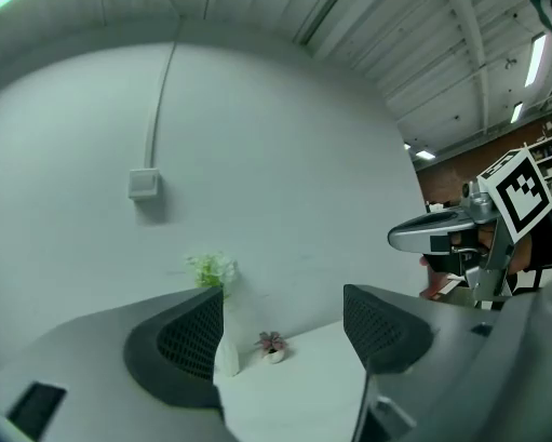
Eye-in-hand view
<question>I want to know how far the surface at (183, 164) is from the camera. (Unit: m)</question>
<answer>0.484 m</answer>
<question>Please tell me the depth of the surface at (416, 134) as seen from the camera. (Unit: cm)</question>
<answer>258.9 cm</answer>
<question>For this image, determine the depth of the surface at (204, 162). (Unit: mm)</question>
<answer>514 mm</answer>
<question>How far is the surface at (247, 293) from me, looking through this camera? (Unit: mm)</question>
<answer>510 mm</answer>
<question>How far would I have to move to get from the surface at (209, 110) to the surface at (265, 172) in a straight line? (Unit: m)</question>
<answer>0.342 m</answer>
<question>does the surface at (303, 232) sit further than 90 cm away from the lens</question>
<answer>no</answer>
